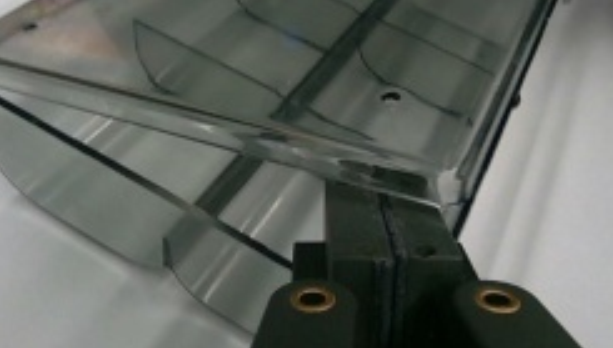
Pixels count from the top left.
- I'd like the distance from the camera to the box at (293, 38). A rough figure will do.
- About 9 inches
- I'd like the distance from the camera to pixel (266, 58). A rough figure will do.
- About 9 inches
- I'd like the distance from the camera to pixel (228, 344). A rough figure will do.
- About 6 inches
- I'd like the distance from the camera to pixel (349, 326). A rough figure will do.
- About 3 inches
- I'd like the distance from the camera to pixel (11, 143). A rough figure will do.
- About 5 inches
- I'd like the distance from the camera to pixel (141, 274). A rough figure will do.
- About 6 inches
